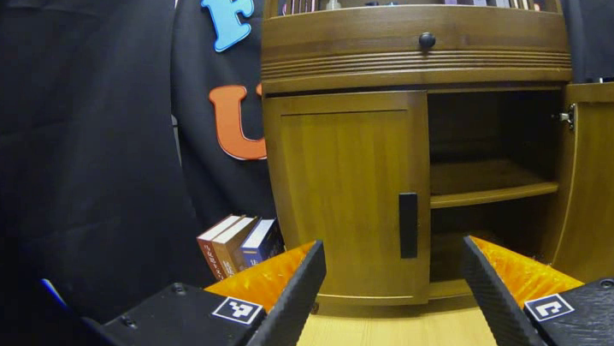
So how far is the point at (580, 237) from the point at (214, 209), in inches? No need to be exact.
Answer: 47
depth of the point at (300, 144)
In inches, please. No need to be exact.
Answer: 18
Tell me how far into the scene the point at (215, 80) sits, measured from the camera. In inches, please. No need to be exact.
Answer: 38
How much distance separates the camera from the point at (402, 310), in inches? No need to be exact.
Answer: 24
